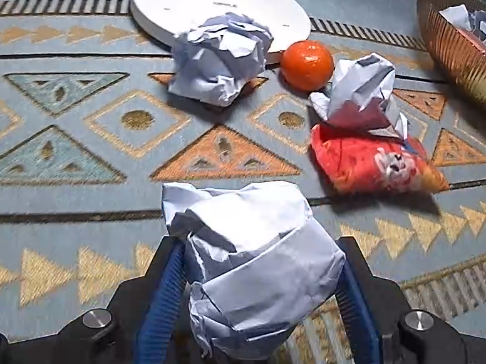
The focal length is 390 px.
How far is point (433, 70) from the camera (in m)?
0.39
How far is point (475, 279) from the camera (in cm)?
20.4
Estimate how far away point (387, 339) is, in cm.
7.0
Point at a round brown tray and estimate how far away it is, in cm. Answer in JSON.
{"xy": [477, 78], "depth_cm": 29.6}
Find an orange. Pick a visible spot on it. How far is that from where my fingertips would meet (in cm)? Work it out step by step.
Where the fingertips would meet: at (255, 247), depth ≈ 13.1 cm
Orange: at (307, 61), depth ≈ 26.7 cm
Ahead = object depth - fingertip depth = 26.7 - 13.1 = 13.6 cm
Right of the fingertips ≈ 3.7 cm
Down from the fingertips ≈ -9.5 cm
Distance = √(ahead² + right² + down²) = √(13.6² + 3.7² + (-9.5)²) = 17.0 cm
